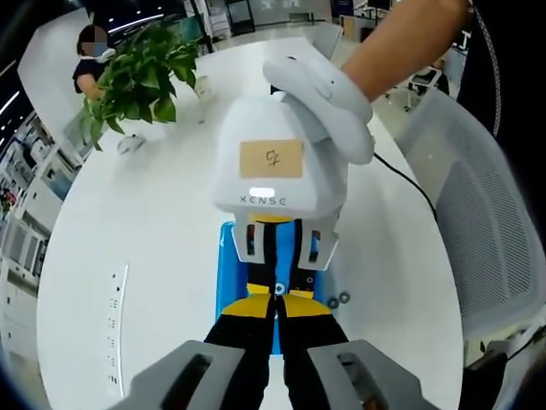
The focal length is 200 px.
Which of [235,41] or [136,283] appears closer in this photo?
[136,283]

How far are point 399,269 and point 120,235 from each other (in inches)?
21.15

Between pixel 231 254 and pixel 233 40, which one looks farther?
pixel 233 40

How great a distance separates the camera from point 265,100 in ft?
0.273

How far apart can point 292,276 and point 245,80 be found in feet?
2.489

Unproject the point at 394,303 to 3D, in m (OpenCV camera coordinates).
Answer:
(0.165, 0.134, 0.216)

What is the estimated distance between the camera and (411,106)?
5.445ft

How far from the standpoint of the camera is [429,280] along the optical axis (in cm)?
21.9

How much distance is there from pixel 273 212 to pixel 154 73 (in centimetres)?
44.1

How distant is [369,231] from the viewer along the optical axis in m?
0.283

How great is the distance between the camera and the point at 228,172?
8.3 cm

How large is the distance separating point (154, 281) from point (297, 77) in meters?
0.356

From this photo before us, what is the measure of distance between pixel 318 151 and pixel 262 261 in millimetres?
113

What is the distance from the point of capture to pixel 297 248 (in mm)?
160

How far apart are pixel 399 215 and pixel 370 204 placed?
0.054 m

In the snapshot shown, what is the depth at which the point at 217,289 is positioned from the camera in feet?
0.715

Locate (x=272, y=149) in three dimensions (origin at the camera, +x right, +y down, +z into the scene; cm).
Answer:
(0.0, -2.2, 7.8)

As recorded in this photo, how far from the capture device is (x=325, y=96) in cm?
6.3

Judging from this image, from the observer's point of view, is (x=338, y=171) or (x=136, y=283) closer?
(x=338, y=171)

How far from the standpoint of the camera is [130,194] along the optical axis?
41.9 cm

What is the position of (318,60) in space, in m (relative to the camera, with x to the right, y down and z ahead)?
(0.018, -0.056, 0.063)

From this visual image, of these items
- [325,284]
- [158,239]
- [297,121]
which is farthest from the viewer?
[158,239]

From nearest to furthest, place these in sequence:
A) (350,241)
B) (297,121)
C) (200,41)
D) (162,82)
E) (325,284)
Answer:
(297,121), (325,284), (350,241), (162,82), (200,41)
